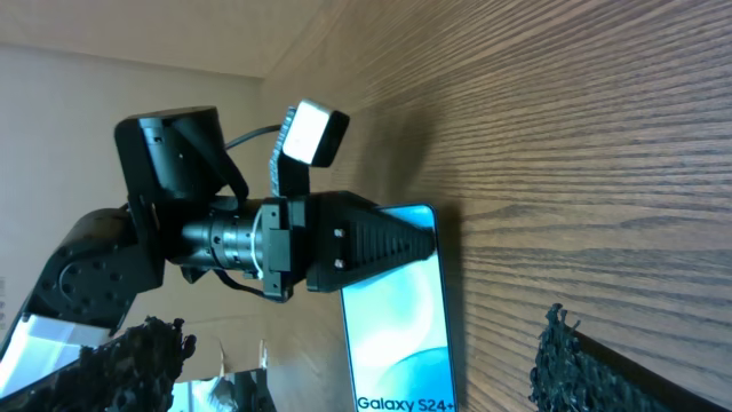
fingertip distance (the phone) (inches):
7.0
